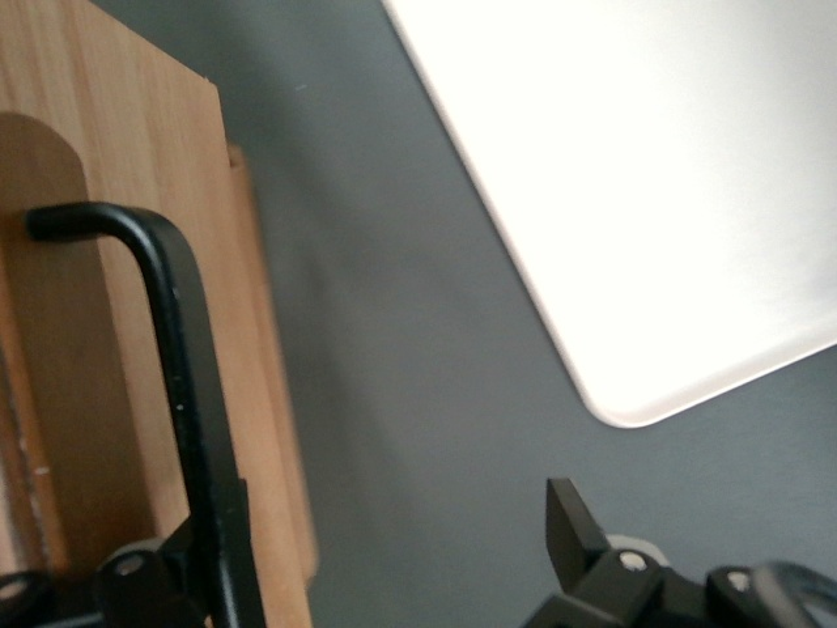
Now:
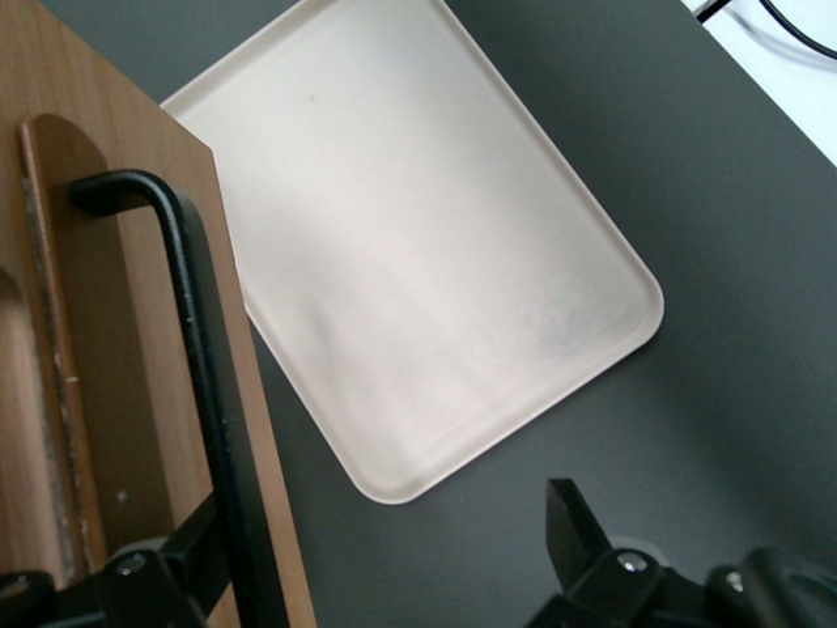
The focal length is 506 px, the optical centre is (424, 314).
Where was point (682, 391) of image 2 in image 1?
out of view
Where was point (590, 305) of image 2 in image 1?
out of view
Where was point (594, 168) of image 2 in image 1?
out of view
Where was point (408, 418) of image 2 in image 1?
[646, 345]
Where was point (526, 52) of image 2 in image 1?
out of view
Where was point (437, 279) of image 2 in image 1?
[705, 199]
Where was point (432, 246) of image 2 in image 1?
[706, 160]
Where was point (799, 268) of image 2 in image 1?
out of view
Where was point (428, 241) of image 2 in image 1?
[703, 153]
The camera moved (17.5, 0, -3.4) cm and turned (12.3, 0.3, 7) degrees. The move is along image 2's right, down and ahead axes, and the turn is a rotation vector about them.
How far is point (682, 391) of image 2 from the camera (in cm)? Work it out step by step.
In image 1: out of view, so can't triangulate
Depth by eye ≈ 36.6 cm
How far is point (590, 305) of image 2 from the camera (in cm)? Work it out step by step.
In image 1: out of view, so can't triangulate
Depth by eye ≈ 37.7 cm
